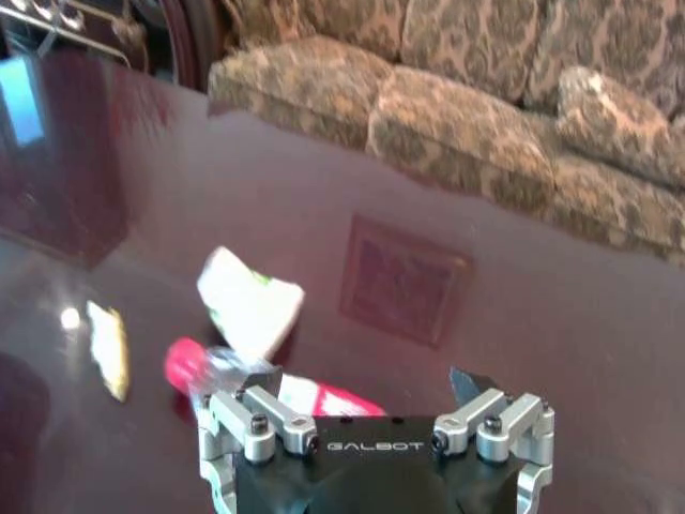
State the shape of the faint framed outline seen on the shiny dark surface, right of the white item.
Roughly rectangular

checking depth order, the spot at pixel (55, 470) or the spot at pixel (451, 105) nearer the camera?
spot at pixel (55, 470)

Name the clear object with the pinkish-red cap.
A plastic bottle

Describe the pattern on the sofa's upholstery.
It has an ornate, damask-like pattern in brown and tan tones.

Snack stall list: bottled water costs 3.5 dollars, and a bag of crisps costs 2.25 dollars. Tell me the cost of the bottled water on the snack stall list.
The bottled water costs 3.5 dollars.

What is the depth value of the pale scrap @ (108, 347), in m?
0.279

